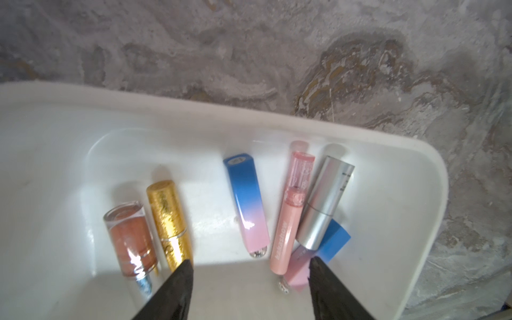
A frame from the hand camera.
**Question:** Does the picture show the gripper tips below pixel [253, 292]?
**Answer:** No.

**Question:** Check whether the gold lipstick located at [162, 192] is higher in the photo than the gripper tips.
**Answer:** Yes.

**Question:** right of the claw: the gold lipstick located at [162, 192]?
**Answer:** No.

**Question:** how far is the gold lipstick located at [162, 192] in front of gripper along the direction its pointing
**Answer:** Approx. 3.5cm.

